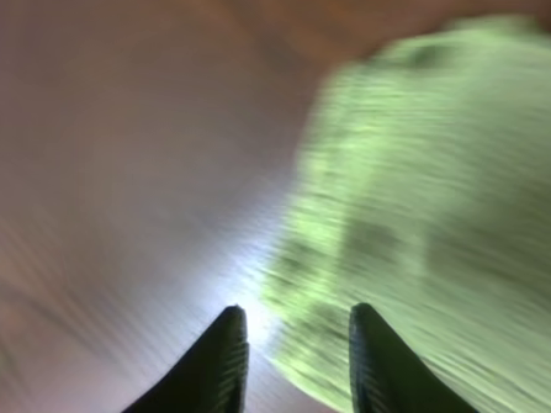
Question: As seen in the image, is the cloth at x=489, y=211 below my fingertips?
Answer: no

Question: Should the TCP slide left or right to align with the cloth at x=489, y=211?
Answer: right

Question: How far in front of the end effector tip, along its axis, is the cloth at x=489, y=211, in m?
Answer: 0.050

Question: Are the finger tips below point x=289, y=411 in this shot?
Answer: no

